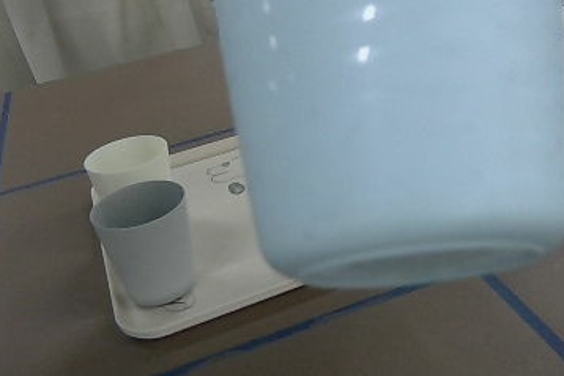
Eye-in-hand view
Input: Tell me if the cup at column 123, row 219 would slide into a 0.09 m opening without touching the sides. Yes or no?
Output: yes
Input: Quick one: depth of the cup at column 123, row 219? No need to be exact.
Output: about 0.60 m
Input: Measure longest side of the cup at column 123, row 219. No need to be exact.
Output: about 0.10 m
